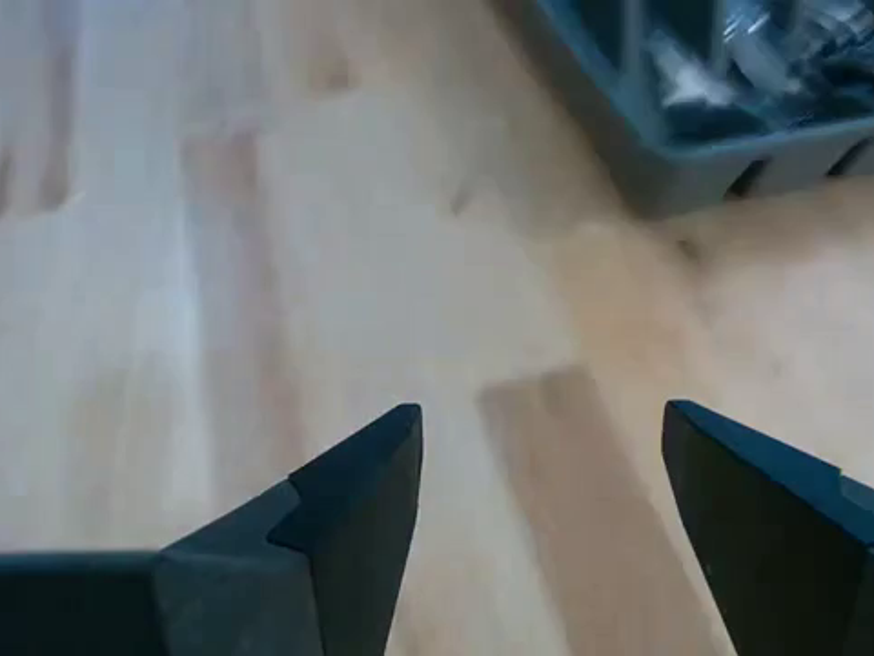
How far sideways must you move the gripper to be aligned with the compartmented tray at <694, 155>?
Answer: 6.5 cm to the right
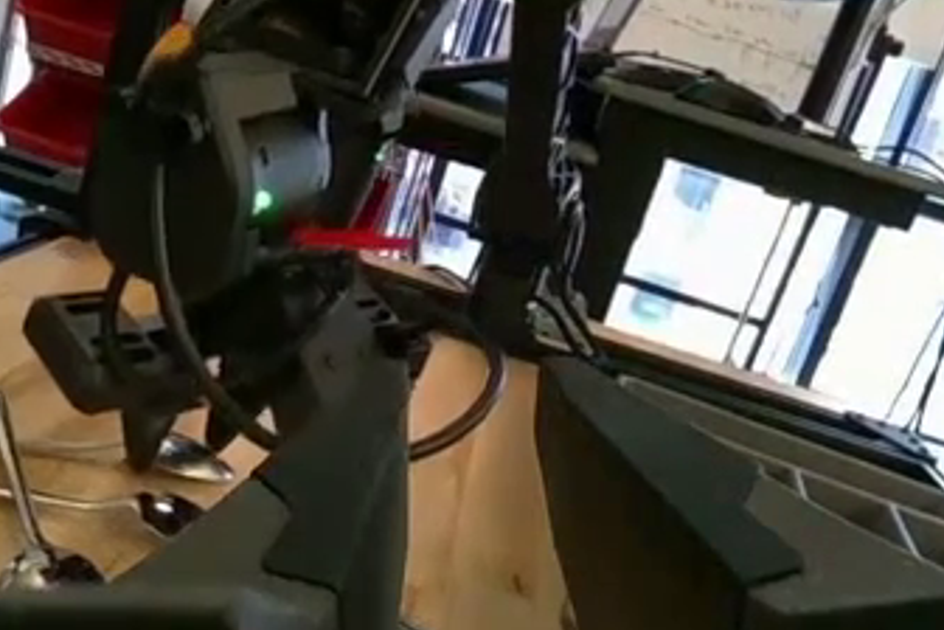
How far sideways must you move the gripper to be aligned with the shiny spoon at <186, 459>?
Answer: 11.8 cm to the left
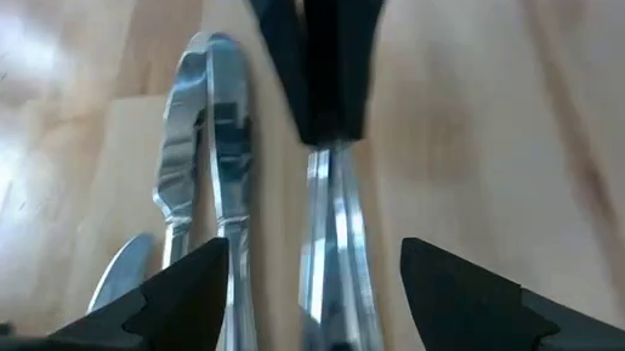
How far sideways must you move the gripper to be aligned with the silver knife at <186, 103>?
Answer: 5.9 cm to the left
